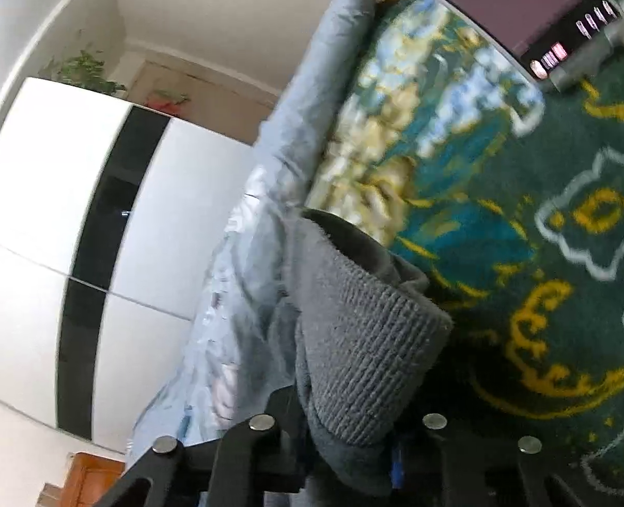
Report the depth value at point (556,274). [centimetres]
9.5 cm

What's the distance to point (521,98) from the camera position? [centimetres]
13.6 cm

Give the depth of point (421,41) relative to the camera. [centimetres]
27.4 cm

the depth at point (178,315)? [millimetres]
1657 mm

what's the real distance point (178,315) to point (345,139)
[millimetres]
1573 mm

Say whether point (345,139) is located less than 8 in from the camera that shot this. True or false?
false

